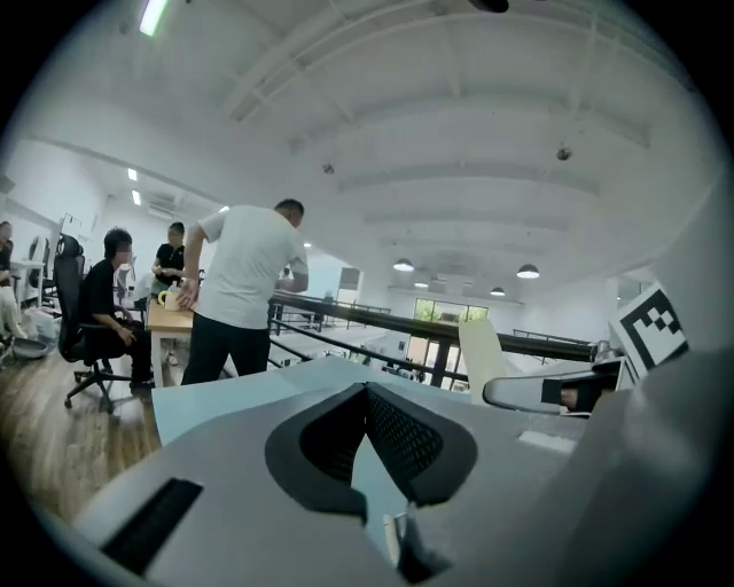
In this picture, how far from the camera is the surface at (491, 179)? I'd estimate 242cm.
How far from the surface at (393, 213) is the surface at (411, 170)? Looks like 163cm.
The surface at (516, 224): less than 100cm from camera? no
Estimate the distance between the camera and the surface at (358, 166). About 304cm.
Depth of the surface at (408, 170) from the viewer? Somewhere near 296cm.
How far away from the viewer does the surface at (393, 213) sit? The surface at (393, 213) sits about 455cm away.
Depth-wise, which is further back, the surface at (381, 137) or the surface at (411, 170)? The surface at (411, 170).
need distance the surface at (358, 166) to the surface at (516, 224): About 387cm apart.
